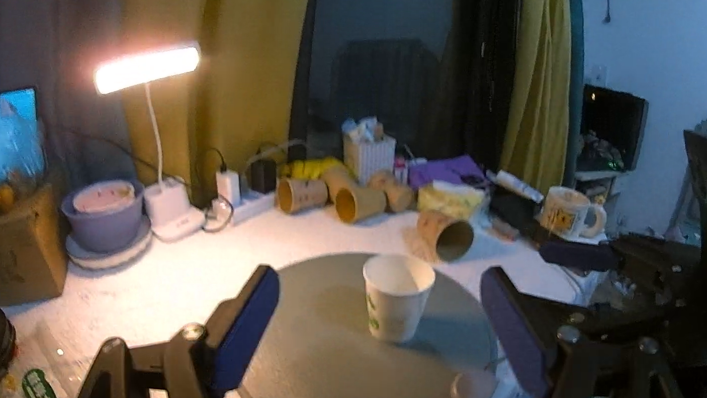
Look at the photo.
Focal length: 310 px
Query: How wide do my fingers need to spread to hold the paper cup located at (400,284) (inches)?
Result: I'd put it at 2.4 inches.
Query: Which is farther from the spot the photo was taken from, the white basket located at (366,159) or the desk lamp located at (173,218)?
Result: The white basket is more distant.
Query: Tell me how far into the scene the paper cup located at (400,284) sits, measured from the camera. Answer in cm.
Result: Looks like 32.9 centimeters.
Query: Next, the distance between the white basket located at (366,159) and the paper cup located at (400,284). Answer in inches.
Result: 15.9 inches
